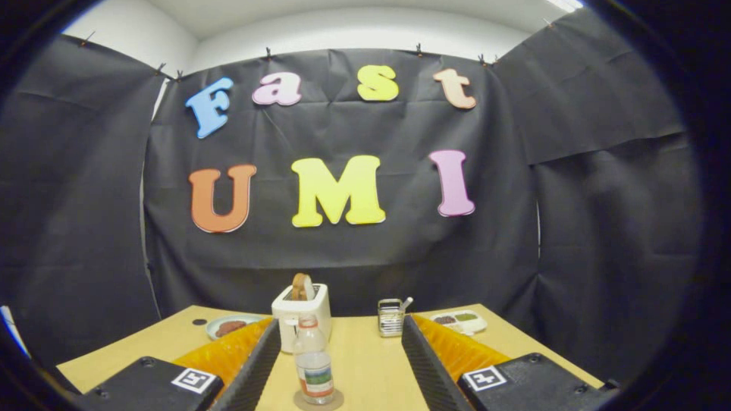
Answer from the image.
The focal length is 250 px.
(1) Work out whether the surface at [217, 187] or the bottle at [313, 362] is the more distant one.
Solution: The surface at [217, 187] is further.
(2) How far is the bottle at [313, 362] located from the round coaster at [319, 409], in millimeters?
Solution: Estimated: 140 mm.
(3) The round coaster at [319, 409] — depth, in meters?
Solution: Maybe 0.291 m.
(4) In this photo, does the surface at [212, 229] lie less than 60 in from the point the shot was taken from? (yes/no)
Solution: yes
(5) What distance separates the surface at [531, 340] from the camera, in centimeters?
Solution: 45.6 cm or so.
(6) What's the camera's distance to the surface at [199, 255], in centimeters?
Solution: It's roughly 86.6 cm from the lens.
